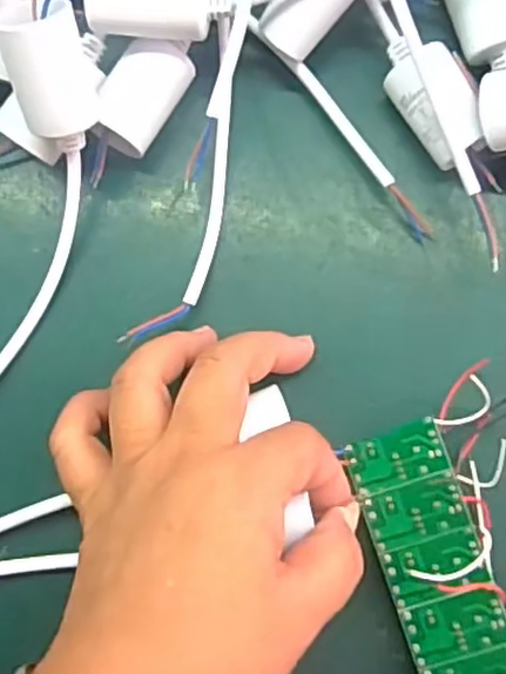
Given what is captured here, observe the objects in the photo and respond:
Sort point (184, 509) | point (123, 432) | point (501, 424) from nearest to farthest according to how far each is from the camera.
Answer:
point (184, 509) < point (123, 432) < point (501, 424)

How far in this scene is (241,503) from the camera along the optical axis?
232 millimetres

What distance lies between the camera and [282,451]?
0.823 ft

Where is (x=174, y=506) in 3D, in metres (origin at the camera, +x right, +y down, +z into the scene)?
(-0.024, 0.051, 0.236)

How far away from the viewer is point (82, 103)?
0.910 feet

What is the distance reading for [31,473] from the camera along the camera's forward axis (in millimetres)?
308

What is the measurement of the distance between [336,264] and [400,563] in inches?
4.54

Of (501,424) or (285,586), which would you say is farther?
(501,424)

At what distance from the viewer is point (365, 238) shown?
304 millimetres

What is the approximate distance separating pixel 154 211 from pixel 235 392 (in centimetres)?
9.3

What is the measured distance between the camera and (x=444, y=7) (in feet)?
0.985

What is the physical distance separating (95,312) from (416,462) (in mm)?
140

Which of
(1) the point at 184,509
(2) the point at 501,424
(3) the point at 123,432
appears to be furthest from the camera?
(2) the point at 501,424

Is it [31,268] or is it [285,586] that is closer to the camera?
[285,586]

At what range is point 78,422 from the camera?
10.81 inches

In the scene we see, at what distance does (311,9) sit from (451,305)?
0.420 ft

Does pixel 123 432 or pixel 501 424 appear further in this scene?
pixel 501 424

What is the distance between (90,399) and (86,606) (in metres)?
0.072

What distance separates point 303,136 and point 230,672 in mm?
201

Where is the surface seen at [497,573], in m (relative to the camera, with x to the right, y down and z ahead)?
(0.091, 0.087, 0.286)

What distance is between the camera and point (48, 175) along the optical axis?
315mm

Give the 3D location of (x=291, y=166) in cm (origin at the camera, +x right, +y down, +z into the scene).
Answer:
(1.6, -7.2, 31.0)

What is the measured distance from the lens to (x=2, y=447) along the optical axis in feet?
1.015
